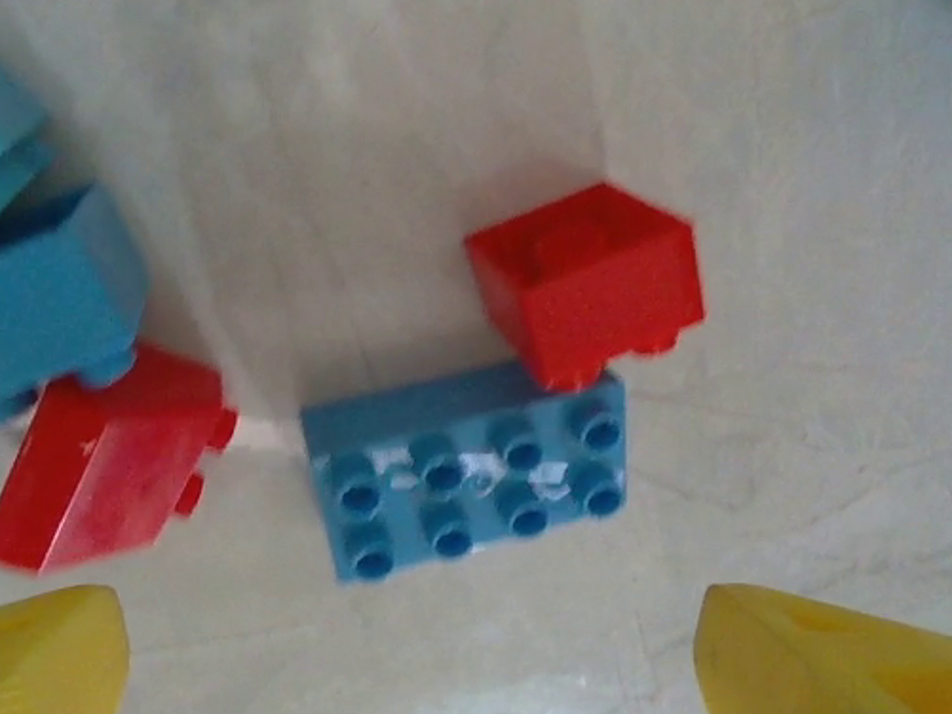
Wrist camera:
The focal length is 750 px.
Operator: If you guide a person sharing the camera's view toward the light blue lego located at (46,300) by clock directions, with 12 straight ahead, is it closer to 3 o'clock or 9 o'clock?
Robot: 9 o'clock
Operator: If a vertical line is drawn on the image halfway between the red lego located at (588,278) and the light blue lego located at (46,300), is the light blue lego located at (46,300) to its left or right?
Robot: left
